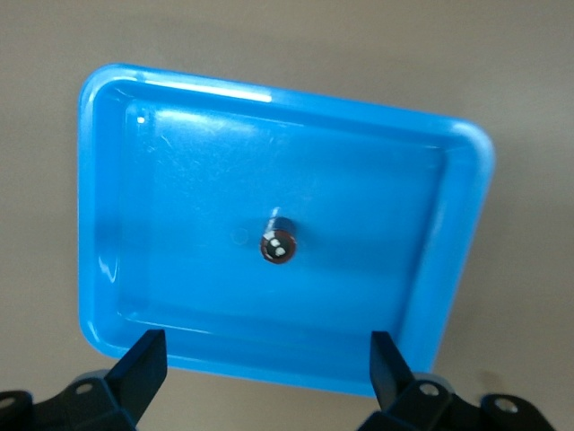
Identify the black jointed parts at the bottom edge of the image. Gripper fingers
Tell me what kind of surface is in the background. It is a plain, smooth, greyish-tan surface.
Give the depth of the spot at (337, 71) relative to the camera. Reply in plain English. The distance between the lens and the spot at (337, 71) is 28.9 cm.
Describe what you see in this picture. A shiny blue rectangular tray with rounded corners sits at a slight tilt on a plain greyish-tan surface. Near the middle of the tray is one small, dark, rounded object with a reddish-brown rim and pale highlights. Two black gripper fingers reach in from the bottom edge of the view.
